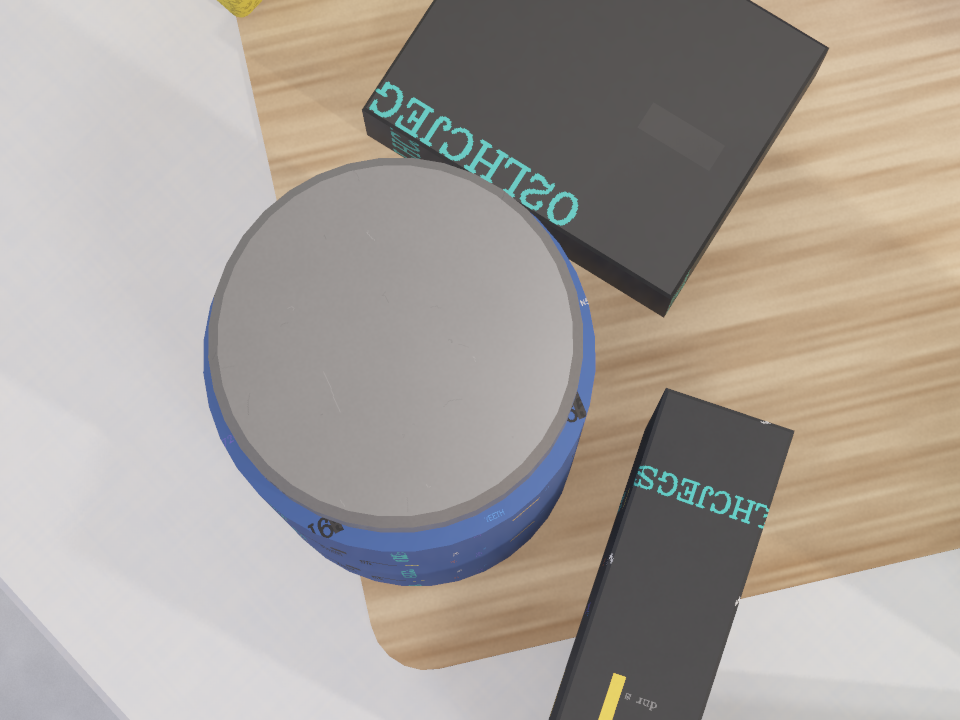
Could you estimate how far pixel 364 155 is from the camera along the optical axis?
0.602 metres

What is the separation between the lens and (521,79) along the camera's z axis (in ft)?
1.895

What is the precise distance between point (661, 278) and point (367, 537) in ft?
0.440

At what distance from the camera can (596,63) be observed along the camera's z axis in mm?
578

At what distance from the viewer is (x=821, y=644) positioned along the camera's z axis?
0.584 m

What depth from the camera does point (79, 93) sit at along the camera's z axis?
60.6 cm

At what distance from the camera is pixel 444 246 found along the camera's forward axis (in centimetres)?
45.6

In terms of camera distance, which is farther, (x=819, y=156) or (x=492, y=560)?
(x=819, y=156)

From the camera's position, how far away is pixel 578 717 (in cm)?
50.6

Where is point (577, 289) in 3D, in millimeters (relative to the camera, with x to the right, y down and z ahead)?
(19, -14, 474)

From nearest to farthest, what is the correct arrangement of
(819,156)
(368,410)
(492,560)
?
(368,410) < (492,560) < (819,156)

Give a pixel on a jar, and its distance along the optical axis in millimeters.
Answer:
[402, 368], 452 millimeters

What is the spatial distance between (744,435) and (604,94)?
10.4 cm

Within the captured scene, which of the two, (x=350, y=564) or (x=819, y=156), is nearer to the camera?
(x=350, y=564)

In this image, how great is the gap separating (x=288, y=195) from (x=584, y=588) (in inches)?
6.52

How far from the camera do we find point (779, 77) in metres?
0.577

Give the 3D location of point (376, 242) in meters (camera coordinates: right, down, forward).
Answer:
(-0.020, -0.022, 0.456)

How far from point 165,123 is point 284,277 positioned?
0.530 ft
